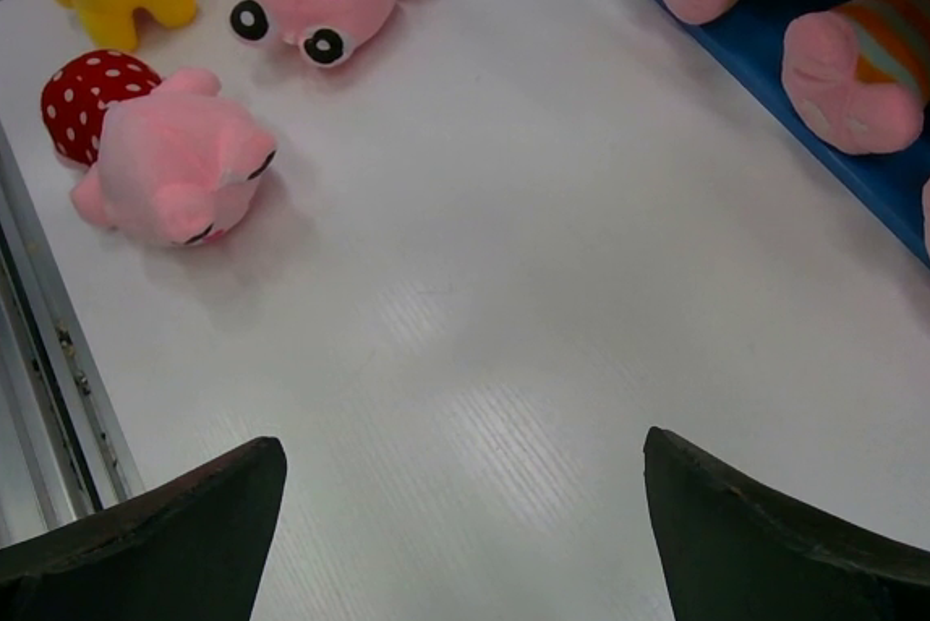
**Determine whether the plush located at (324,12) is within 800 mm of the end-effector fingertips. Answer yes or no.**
Yes.

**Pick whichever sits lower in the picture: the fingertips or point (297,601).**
Point (297,601).

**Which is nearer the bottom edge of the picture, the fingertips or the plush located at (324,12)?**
The fingertips.

